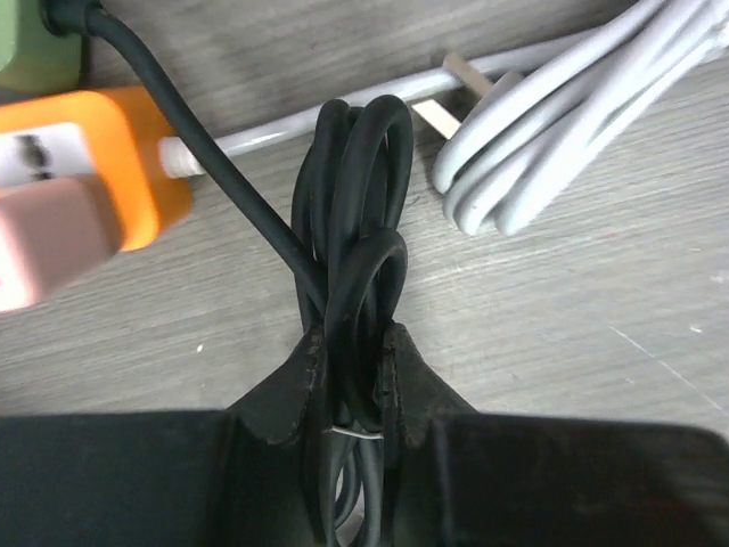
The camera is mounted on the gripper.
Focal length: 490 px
<question>How far is the point at [624, 397] from me, looking through this camera?</question>
<answer>around 21 cm</answer>
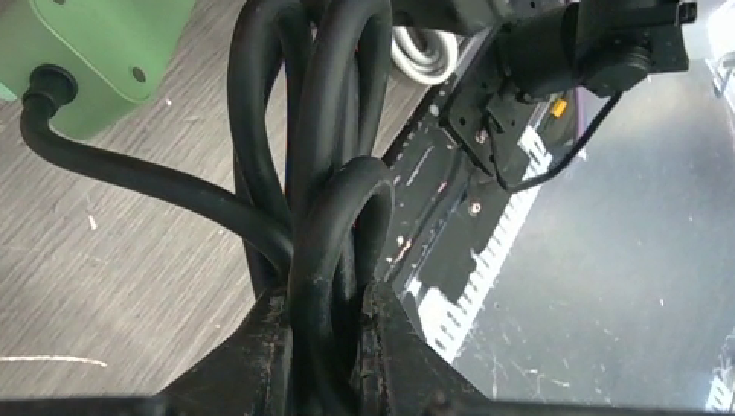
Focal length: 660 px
<question>How far is the point at [118, 249] from me, looking through this camera?</question>
<answer>around 34 cm</answer>
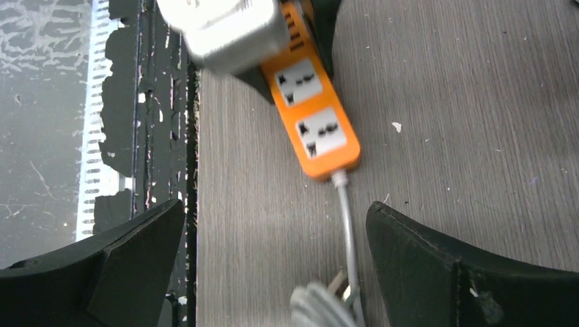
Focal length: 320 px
<question>How far is the strip at [315, 122] from me, looking through this camera?</question>
<answer>around 26 cm</answer>
